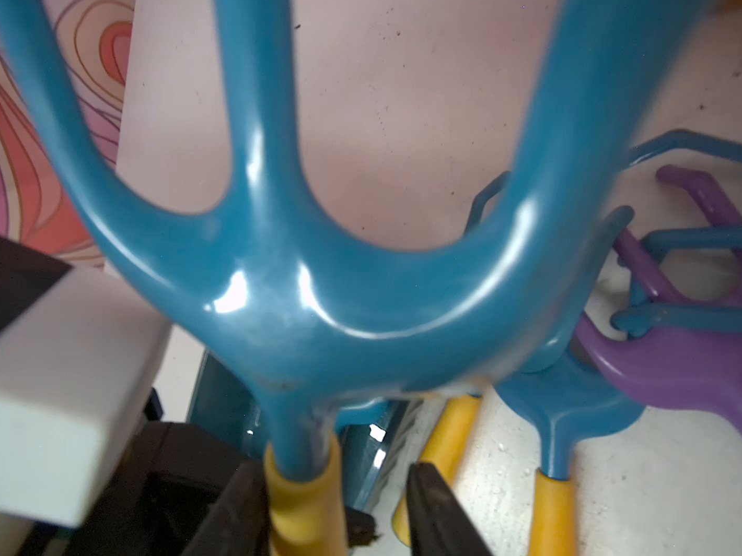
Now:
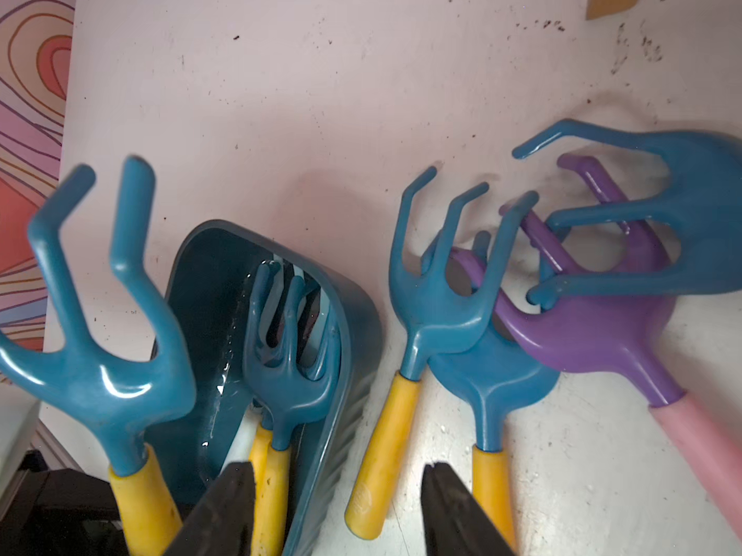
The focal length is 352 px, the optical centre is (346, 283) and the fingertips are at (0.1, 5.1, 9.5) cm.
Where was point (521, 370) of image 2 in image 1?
[600, 398]
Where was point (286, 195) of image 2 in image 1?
[343, 192]
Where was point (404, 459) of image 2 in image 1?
[458, 473]
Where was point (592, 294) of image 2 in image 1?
[695, 327]
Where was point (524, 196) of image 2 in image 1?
[616, 211]
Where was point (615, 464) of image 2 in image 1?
[702, 510]
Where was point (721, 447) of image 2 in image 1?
out of view
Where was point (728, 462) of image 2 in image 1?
out of view
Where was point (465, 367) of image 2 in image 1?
[534, 388]
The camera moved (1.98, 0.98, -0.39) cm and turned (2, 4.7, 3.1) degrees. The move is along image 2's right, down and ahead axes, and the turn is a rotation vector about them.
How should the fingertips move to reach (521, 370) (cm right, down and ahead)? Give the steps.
Match in image 1: (600, 398)
Lens distortion: small
With the camera's turn undone = (600, 398) rotated by (-2, -4.7, -3.1) degrees = (567, 393)
Parallax in x = 567 - 521 = 46 px
Pixels from centre = 567 - 346 = 221 px
Depth = (focal length * move right - pixels from centre * move ahead) / parallax = (352 * 1.98 - 221 * (-0.39)) / 46 = (696.96 - (-86.19)) / 46 = 783.15 / 46 = 17.0 cm
Right of the camera: about 8.5 cm
Down from the camera: about 3.9 cm
From the fingertips = (right, down, depth) - fingertips = (8.5, 3.9, 17.0) - (0.1, 5.1, 9.5) = (8.4, -1.2, 7.5) cm
Between the fingers? no
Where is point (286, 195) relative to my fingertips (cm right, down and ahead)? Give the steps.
Match in image 1: (343, 192)
Lens distortion: small
With the camera's turn undone = (343, 192) rotated by (-2, -4.7, -3.1) degrees = (310, 206)
Parallax in x = 310 - 286 = 24 px
Pixels from centre = 310 - 346 = -36 px
Depth = (focal length * move right - pixels from centre * move ahead) / parallax = (352 * 1.98 - (-36) * (-0.39)) / 24 = (696.96 - 14.04) / 24 = 682.92 / 24 = 28.5 cm
Right of the camera: about -4.9 cm
Down from the camera: about -6.6 cm
From the fingertips = (right, down, depth) - fingertips = (-4.9, -6.6, 28.5) - (0.1, 5.1, 9.5) = (-5.0, -11.7, 19.0) cm
Between the fingers? no
